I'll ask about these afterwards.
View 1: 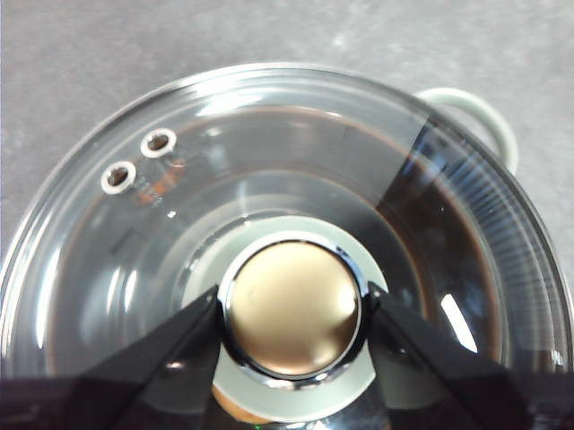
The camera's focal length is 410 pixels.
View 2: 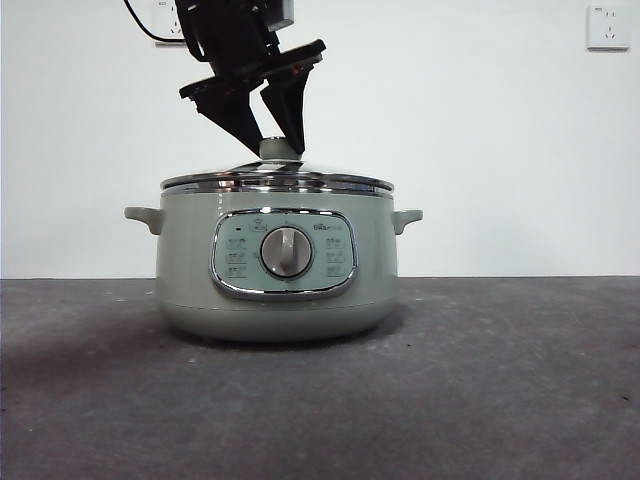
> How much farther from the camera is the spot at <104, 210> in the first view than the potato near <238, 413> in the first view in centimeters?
3.3
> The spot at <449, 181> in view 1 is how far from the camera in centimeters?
17.1
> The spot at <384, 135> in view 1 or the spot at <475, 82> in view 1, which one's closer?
spot at <384, 135> in view 1
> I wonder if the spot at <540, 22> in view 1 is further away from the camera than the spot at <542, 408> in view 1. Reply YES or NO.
YES
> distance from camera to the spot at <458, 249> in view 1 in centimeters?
17.0
